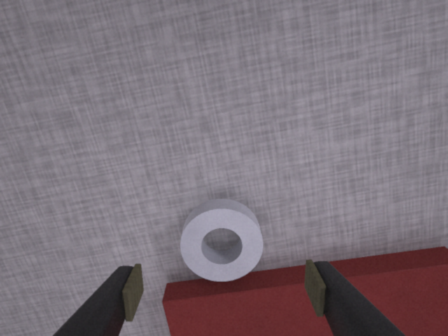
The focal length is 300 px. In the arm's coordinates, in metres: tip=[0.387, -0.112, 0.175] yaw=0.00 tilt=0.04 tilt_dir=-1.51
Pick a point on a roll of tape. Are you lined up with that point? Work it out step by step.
Roll of tape: pixel (221, 260)
Going straight down, the gripper lands at: (221, 175)
Error right in the image ≈ -0.001 m
Error up in the image ≈ -0.068 m
Image right, in the arm's axes = (cos(yaw), sin(yaw)) = (cos(0.00), sin(0.00)) = (1.000, 0.000)
Image up, in the arm's axes = (-sin(yaw), cos(yaw)) = (0.000, 1.000)
Move = error right × image right + error up × image up = -0.001 × (1.000, 0.000) + (-0.068) × (0.000, 1.000) = (-0.001, -0.068) m
Target = tip + move = (0.387, -0.112) + (-0.001, -0.068) = (0.386, -0.180) m
Length of the move = √((-0.001)² + (-0.068)²) = 0.068 m
Lined up (within 0.02 m)? 0.068 ≥ 0.02, so no
